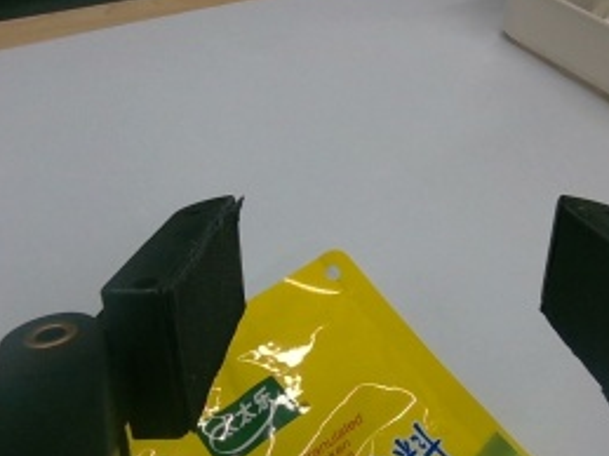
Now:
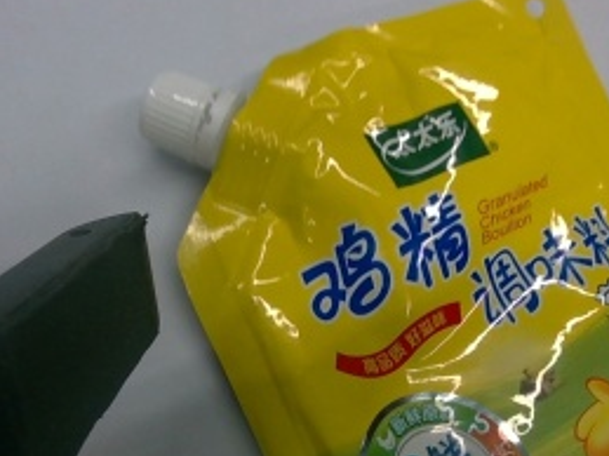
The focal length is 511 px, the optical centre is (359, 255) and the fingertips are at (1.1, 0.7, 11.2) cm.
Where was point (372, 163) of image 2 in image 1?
[200, 452]
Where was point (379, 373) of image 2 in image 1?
out of view
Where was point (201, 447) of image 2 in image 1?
out of view
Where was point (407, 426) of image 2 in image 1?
out of view
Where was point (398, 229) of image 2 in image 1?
out of view
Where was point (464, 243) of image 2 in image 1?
out of view
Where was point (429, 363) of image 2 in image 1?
out of view
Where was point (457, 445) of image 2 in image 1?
out of view
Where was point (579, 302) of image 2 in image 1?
out of view
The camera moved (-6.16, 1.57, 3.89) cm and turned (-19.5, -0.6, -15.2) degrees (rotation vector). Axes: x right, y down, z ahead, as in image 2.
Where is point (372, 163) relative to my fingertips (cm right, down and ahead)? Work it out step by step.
In image 1: (200, 452)
Lens distortion: small
With the camera's turn undone = (200, 452) rotated by (19.5, 0.6, 15.2) degrees = (193, 227)
Shift in x = 193 - 372 = -179 px
Pixels from centre = 193 - 359 = -166 px
Depth = (focal length · move right - pixels from centre · move ahead) / shift = (511 · (-6.16) - (-166) · 3.89) / (-179) = (-3147.76 - (-645.74)) / (-179) = -2502.02 / (-179) = 14.0 cm
Right of the camera = (x - centre x) · depth / focal length = (372 - 359) · 14.0 / 511 = 0.4 cm
Down from the camera = (y - centre y) · depth / focal length = (163 - 255) · 14.0 / 511 = -2.5 cm
From the fingertips = (right, down, depth) - fingertips = (0.4, -2.5, 14.0) - (1.1, 0.7, 11.2) = (-0.7, -3.2, 2.8) cm
Between the fingers? no
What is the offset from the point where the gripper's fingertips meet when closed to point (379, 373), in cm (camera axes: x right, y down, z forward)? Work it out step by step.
In image 1: out of view, so can't triangulate
Depth by eye ≈ 12.4 cm
Right of the camera = (x - centre x) · depth / focal length = (379 - 359) · 12.4 / 511 = 0.5 cm
Down from the camera = (y - centre y) · depth / focal length = (373 - 255) · 12.4 / 511 = 2.9 cm
From the fingertips = (right, down, depth) - fingertips = (0.5, 2.9, 12.4) - (1.1, 0.7, 11.2) = (-0.6, 2.2, 1.2) cm
Between the fingers? no
